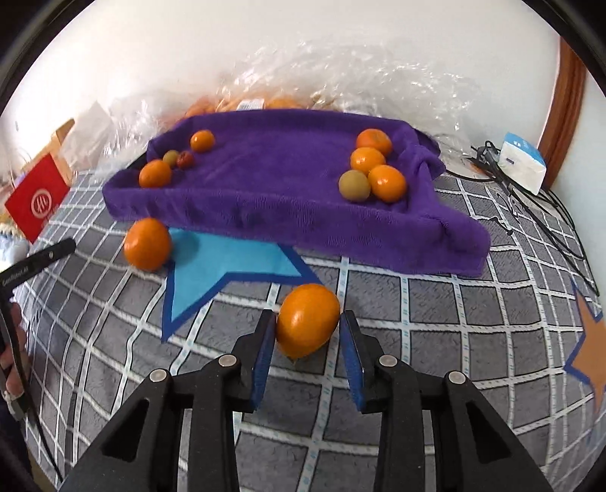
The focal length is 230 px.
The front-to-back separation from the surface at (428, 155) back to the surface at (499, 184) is 5.3 cm.
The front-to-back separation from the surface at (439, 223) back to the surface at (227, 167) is 10.1 cm.
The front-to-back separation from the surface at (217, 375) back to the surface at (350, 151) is 18.3 cm.
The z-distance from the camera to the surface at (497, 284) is 14.0 cm.
